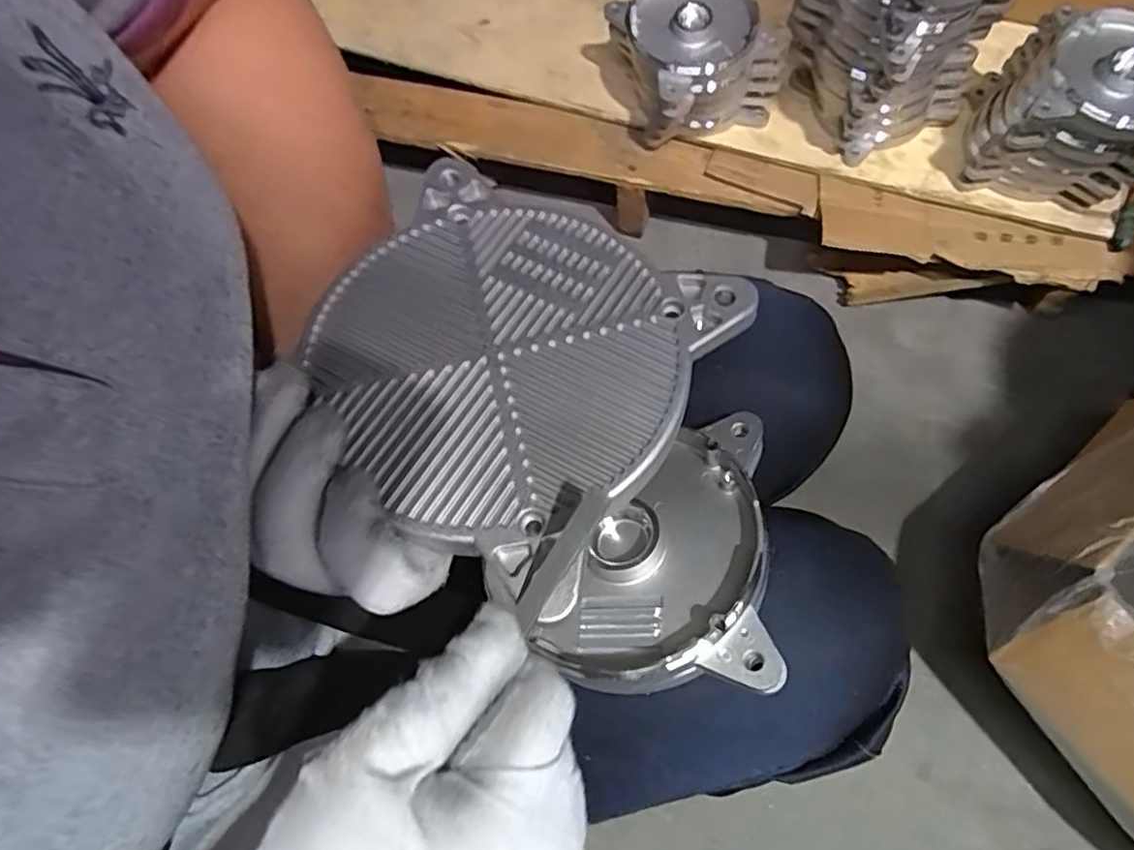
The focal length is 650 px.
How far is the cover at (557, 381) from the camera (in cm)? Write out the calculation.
Edges: (601, 221), (407, 530)
Real span ~ 13.1 cm
Span in the image = sqrt((601 - 407)**2 + (530 - 221)**2) = 365 px
Depth = focal length * real span / span in the image = 650 * 13.1 / 365 = 23.3 cm
